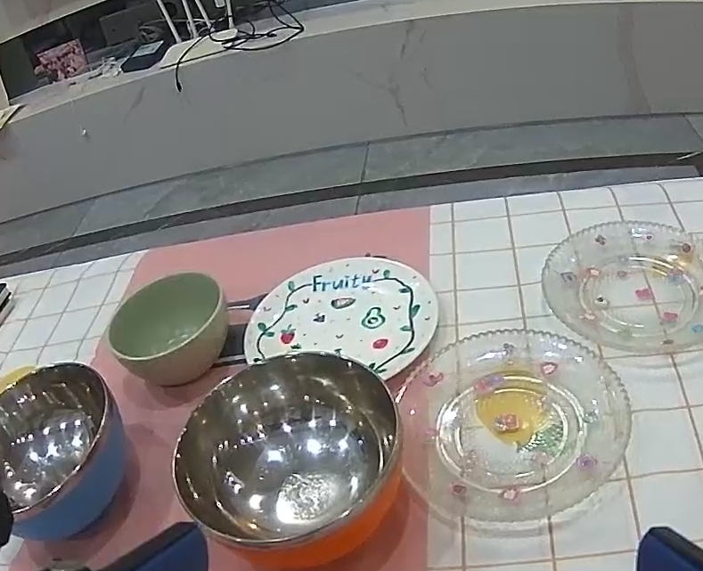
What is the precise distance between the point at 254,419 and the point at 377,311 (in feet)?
0.46

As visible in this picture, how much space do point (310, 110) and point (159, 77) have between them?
38.7 cm

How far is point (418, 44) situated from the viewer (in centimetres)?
145.2

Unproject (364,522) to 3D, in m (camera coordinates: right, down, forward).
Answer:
(0.005, 0.115, 0.312)

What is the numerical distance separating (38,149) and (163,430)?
1.54 meters

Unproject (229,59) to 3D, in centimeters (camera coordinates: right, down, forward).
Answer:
(-29.5, -54.0, 151.4)

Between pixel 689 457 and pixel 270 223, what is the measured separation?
1170mm

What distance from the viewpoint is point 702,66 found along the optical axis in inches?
53.38

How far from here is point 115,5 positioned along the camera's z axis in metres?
1.70

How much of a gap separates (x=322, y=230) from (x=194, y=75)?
1115mm

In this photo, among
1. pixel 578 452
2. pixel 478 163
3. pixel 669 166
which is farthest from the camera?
pixel 478 163

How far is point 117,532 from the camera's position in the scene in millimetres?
384

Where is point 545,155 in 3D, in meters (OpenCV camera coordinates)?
(0.415, -0.291, 1.401)

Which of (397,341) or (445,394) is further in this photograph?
(397,341)

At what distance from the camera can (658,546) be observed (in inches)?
4.22

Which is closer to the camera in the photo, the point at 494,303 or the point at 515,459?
the point at 515,459

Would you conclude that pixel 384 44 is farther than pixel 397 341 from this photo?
Yes

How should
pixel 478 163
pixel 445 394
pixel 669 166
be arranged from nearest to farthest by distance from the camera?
pixel 445 394, pixel 669 166, pixel 478 163

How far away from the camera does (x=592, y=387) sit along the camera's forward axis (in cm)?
39.0

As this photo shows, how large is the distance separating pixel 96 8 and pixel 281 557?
1.83 meters

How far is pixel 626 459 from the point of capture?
34.4cm

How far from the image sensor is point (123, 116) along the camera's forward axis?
162.5 cm

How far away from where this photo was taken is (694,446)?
1.105 feet
